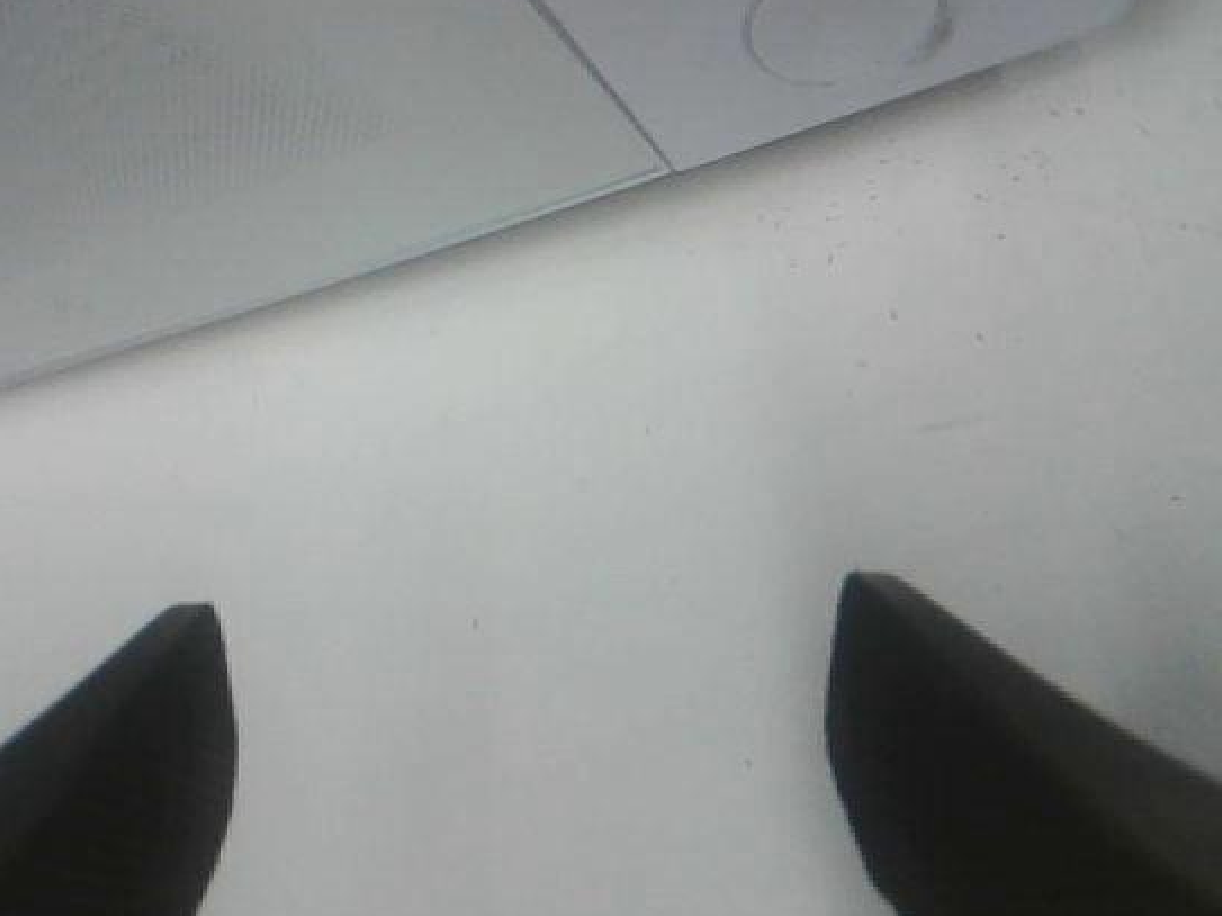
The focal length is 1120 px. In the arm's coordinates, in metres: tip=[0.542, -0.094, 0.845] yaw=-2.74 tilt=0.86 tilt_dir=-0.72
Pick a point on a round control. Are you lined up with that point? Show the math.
Round control: at (840, 14)
Where the gripper would land if it went straight down: (758, 747)
Gap right in the image ≈ 0.038 m
Gap up in the image ≈ 0.120 m
Image right, in the arm's axes = (cos(yaw), sin(yaw)) = (cos(-2.74), sin(-2.74)) = (-0.920, -0.391)
Image up, in the arm's axes = (-sin(yaw), cos(yaw)) = (0.391, -0.920)
Move = gap right × image right + gap up × image up = 0.038 × (-0.920, -0.391) + 0.120 × (0.391, -0.920) = (0.012, -0.125) m
Target = tip + move = (0.542, -0.094) + (0.012, -0.125) = (0.554, -0.219) m
Length of the move = √(0.012² + (-0.125)²) = 0.126 m
Lined up (within 0.02 m)? 0.126 ≥ 0.02, so no
